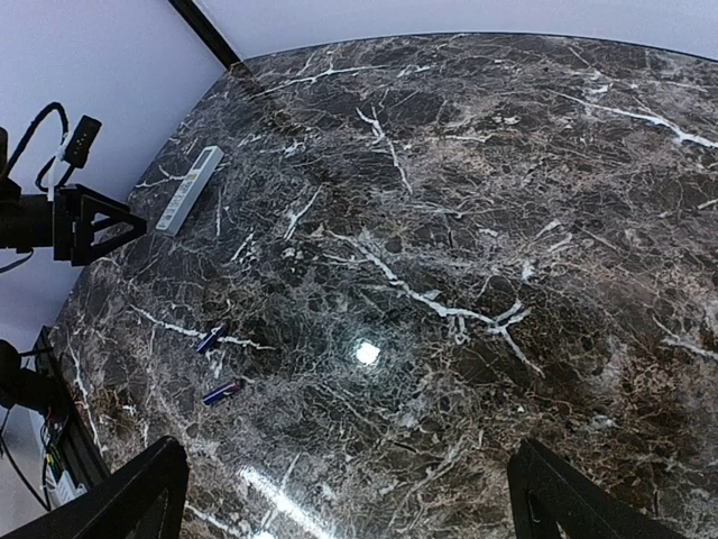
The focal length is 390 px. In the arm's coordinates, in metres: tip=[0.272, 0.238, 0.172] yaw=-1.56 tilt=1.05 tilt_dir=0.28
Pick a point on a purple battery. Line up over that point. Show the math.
Purple battery: at (228, 390)
Spot straight below the gripper: (456, 469)
Offset right in the picture ≈ -0.192 m
Offset up in the picture ≈ 0.071 m
Picture right, in the arm's axes = (cos(yaw), sin(yaw)) = (cos(-1.56), sin(-1.56)) = (0.011, -1.000)
Picture up, in the arm's axes = (-sin(yaw), cos(yaw)) = (1.000, 0.011)
Move = offset right × picture right + offset up × picture up = -0.192 × (0.011, -1.000) + 0.071 × (1.000, 0.011) = (0.069, 0.193) m
Goal = tip + move = (0.272, 0.238) + (0.069, 0.193) = (0.341, 0.431) m
Length of the move = √(0.069² + 0.193²) = 0.205 m
Lined up to begin with (within 0.02 m)? 0.205 ≥ 0.02, so no
